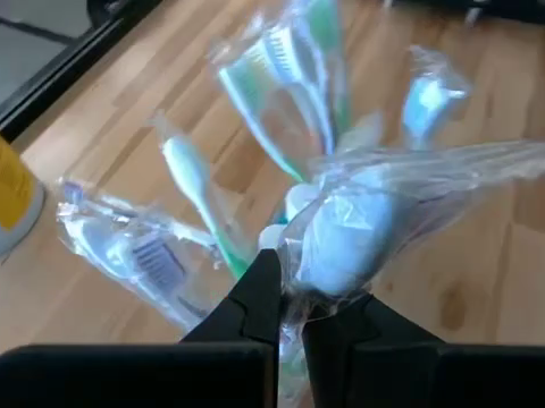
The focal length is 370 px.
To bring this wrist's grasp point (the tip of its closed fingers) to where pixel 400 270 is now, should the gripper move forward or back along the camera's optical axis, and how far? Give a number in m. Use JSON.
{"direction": "forward", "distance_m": 0.201}

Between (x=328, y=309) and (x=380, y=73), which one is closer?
(x=328, y=309)

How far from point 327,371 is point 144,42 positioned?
1.710ft

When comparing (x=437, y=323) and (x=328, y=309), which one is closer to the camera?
(x=328, y=309)

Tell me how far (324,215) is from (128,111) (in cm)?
40.2

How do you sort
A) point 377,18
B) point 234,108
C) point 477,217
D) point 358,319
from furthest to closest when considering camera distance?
point 377,18
point 234,108
point 477,217
point 358,319

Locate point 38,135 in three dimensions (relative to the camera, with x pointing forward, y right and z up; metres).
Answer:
(0.404, -0.270, 0.079)

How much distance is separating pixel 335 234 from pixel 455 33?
19.70 inches

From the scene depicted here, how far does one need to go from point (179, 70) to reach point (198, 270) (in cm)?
27.1

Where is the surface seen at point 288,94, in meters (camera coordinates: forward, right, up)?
(0.216, 0.009, 0.064)

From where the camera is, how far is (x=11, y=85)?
47.2cm

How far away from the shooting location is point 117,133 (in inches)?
15.88

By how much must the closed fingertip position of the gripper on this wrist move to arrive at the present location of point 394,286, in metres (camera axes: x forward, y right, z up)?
(0.194, 0.095, -0.047)

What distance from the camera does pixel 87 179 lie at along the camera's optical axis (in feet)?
1.215

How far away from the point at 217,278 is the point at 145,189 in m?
0.123

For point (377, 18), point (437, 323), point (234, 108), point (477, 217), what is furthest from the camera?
point (377, 18)

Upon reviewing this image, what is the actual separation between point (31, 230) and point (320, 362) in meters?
0.361

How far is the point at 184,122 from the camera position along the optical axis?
40.8cm

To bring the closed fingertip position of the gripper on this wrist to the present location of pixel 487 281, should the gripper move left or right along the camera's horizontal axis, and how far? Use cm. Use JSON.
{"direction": "right", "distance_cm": 16.9}

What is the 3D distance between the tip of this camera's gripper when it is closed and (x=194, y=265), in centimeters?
21.9

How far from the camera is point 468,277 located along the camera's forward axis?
12.06 inches

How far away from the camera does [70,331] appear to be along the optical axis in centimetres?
28.8

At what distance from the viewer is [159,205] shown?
352mm

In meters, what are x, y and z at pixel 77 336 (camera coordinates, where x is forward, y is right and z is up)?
(0.286, -0.158, -0.107)

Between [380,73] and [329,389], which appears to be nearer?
[329,389]

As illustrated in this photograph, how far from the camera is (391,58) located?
45.1 cm

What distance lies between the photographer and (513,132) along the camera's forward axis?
0.385 metres
